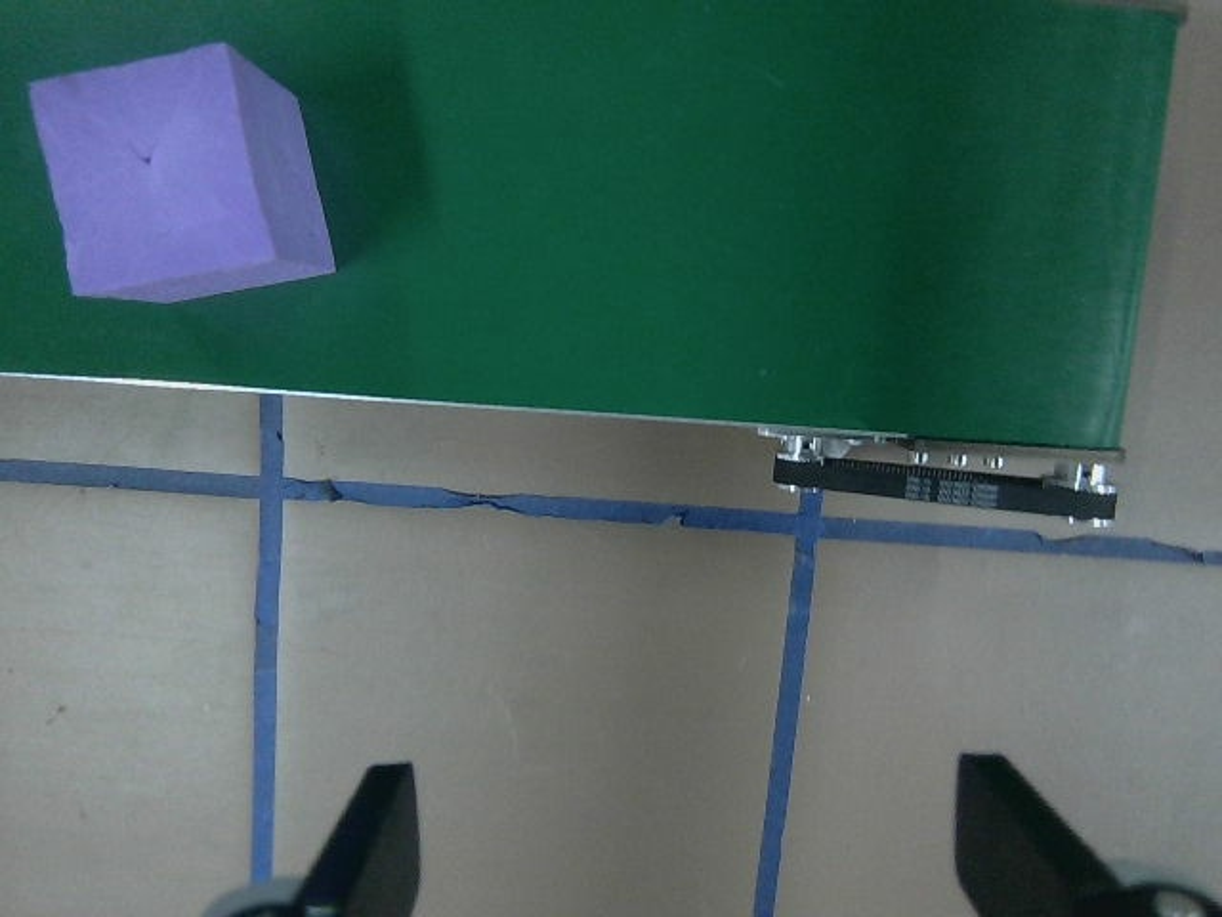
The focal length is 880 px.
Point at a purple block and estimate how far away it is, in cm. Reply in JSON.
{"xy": [184, 172], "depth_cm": 25.9}
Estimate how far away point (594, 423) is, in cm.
39.0
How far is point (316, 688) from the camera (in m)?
0.406
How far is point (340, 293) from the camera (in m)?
0.307
